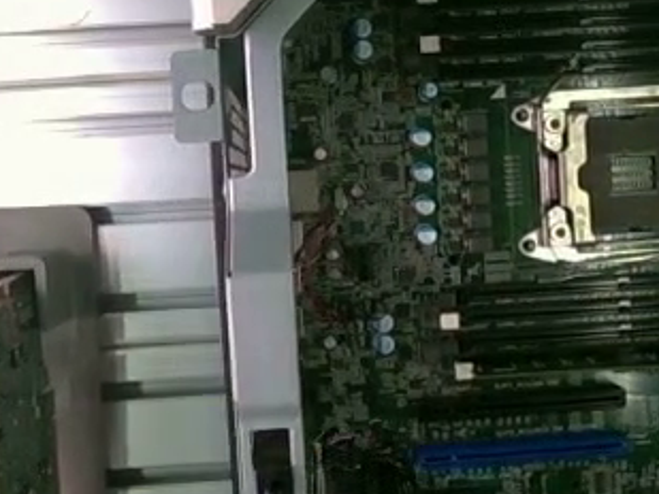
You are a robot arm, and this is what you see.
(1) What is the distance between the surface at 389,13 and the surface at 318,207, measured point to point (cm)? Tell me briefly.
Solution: Straight-line distance, the surface at 389,13 to the surface at 318,207: 8.8 cm.
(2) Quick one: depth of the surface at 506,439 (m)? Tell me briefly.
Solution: From the viewpoint of this photo, the surface at 506,439 is 0.368 m away.
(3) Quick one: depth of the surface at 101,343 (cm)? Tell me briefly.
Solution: Along the camera's viewing axis, the surface at 101,343 is 37.9 cm out.
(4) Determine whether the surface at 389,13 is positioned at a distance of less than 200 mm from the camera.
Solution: No
